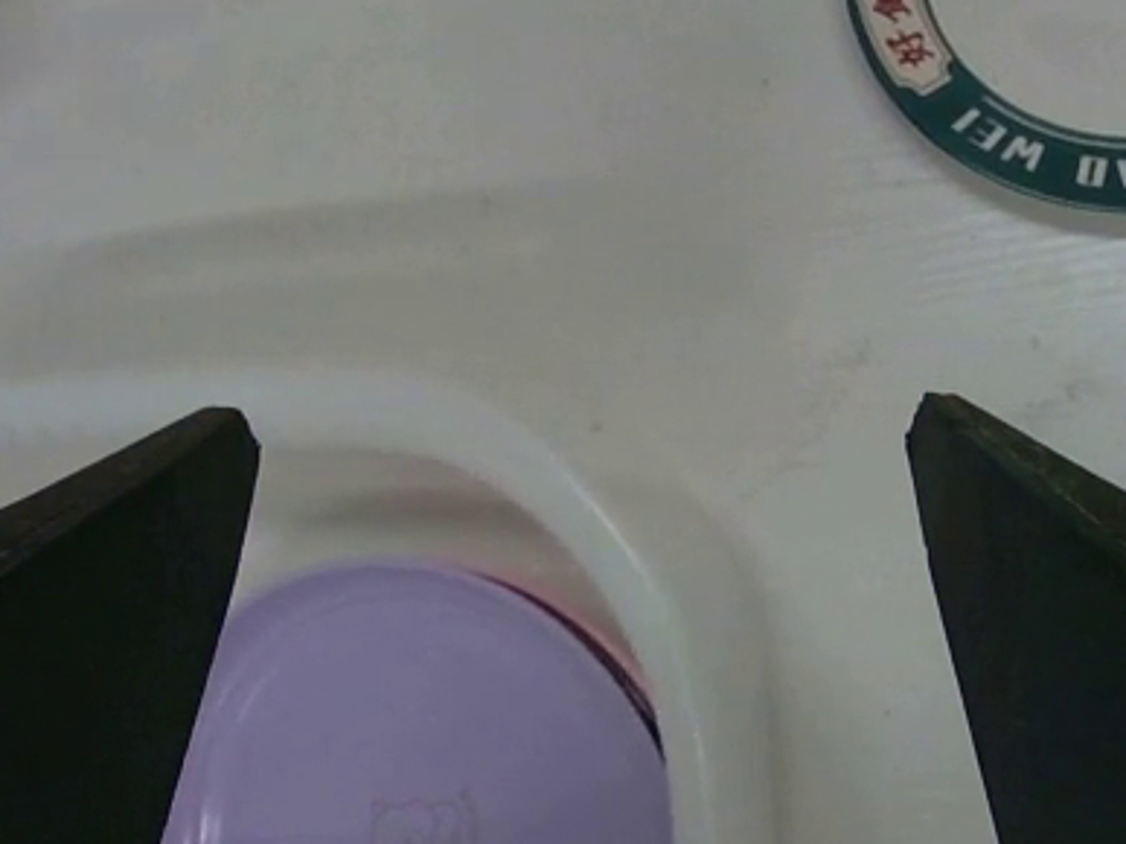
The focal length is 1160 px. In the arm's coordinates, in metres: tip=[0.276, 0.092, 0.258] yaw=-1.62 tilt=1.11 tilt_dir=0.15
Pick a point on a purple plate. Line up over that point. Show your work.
Purple plate: at (423, 778)
Where the gripper would land: (883, 471)
Offset right in the image: about -0.158 m
Offset up in the image: about -0.101 m
Image right, in the arm's axes = (cos(yaw), sin(yaw)) = (cos(-1.62), sin(-1.62)) = (-0.049, -0.999)
Image up, in the arm's axes = (-sin(yaw), cos(yaw)) = (0.999, -0.049)
Move = offset right * image right + offset up * image up = -0.158 * (-0.049, -0.999) + (-0.101) * (0.999, -0.049) = (-0.093, 0.163) m
Goal = tip + move = (0.276, 0.092) + (-0.093, 0.163) = (0.183, 0.255) m
Distance to move = sqrt((-0.093)^2 + 0.163^2) = 0.188 m
Already lined up (within 0.02 m)? 0.188 >= 0.02, so no
